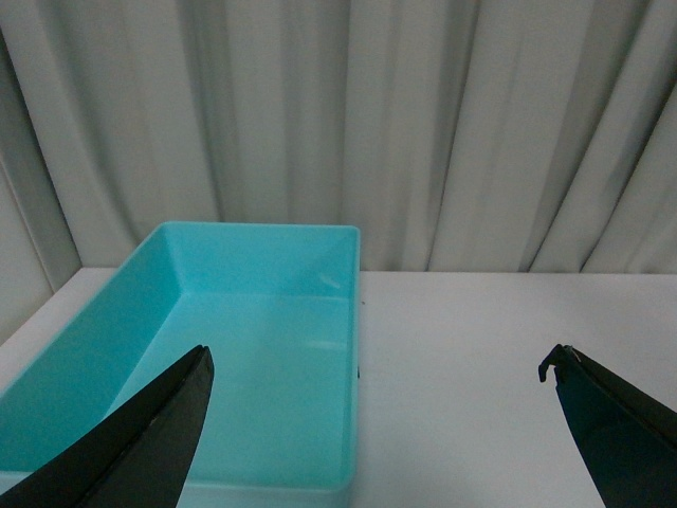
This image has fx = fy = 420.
(1) From where this photo was taken, how far away is the blue-green box at (264, 370)? No need to be exact.
Solution: 17 inches
(2) What's the range from the camera to pixel (588, 282)? No need to be exact.
Solution: 23 inches
(3) Please determine how far apart pixel (277, 283) and the blue-green box at (264, 370) are. No need to be exact.
Solution: 5 inches
(4) Estimate depth: pixel (630, 441). No need to be exact.
Solution: 3 inches
(5) Estimate the camera's range to pixel (277, 283). No need to be exact.
Solution: 21 inches
